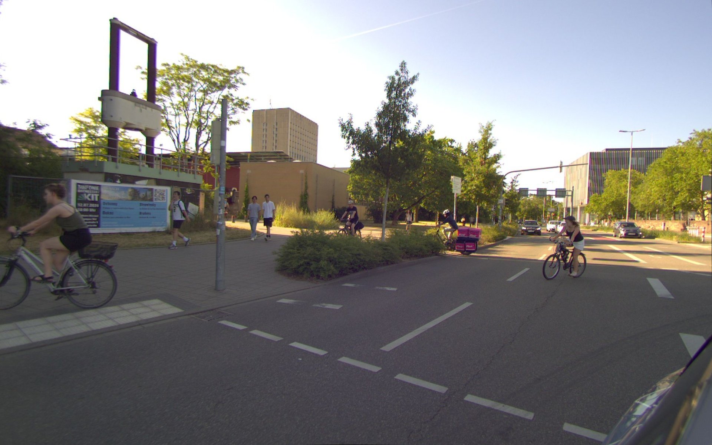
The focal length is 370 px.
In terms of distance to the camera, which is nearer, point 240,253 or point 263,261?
point 263,261

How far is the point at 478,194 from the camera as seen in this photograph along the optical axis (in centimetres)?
2169

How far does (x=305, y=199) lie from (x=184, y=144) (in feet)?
51.4

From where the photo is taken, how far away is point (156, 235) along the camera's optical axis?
44.6ft

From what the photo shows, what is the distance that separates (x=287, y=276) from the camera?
27.4ft

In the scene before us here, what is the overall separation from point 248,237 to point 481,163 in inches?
552

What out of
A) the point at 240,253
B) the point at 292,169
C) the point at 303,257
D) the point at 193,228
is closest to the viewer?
the point at 303,257

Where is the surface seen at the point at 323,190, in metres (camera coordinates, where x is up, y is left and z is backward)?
(2.79, 2.96, -38.65)

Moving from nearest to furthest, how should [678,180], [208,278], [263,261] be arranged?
1. [208,278]
2. [263,261]
3. [678,180]

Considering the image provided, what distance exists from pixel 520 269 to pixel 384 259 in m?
3.92

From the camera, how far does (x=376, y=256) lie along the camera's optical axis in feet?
32.3

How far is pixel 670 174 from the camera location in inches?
2676

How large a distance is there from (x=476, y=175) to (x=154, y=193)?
1647 centimetres

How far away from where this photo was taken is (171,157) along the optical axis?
61.6 feet

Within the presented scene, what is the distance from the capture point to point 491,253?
1576 cm

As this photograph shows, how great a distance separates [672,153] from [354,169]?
86285 mm

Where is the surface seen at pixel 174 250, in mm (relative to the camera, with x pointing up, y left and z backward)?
(-919, 5294, -11050)

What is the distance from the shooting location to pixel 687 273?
10.4m

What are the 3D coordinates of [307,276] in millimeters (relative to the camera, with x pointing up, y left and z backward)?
(-1283, 993, -8359)

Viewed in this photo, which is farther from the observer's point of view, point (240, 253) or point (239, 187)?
point (239, 187)

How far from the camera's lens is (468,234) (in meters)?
15.1

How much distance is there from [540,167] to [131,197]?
27.6 metres
